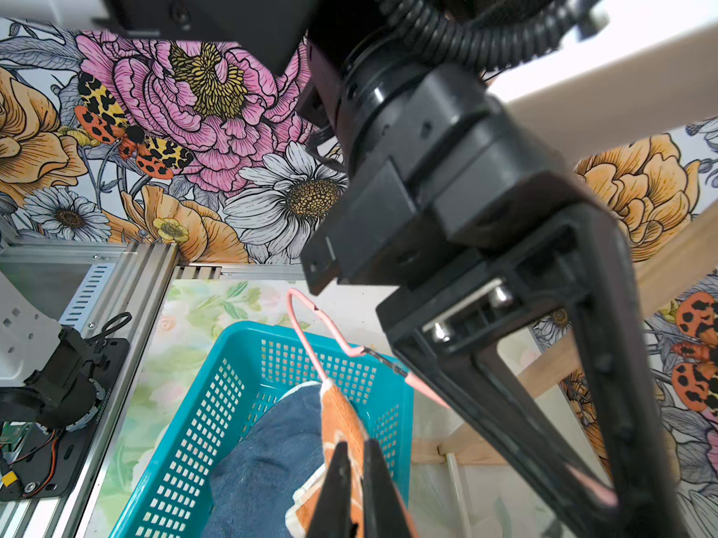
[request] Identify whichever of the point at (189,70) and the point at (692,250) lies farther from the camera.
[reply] The point at (189,70)
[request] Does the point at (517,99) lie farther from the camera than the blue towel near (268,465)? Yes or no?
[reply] No
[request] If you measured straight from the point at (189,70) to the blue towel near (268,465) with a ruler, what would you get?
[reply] 49.4 cm
